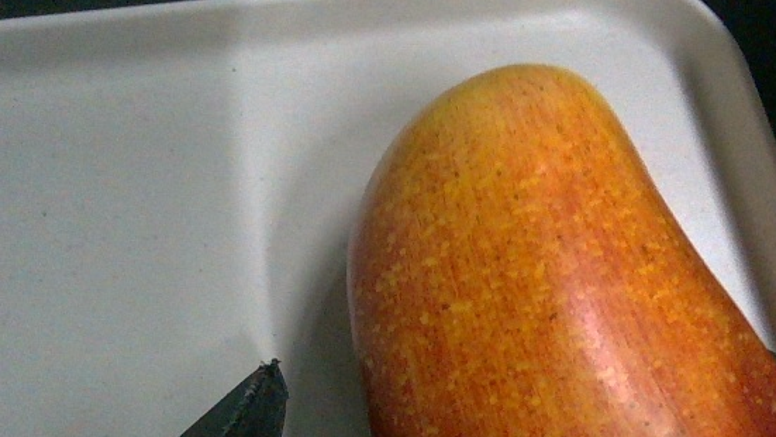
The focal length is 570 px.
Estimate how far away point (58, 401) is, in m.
0.11
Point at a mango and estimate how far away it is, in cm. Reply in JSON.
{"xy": [564, 360], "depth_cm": 6.3}
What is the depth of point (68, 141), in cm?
12.3
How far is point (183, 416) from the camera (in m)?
0.11
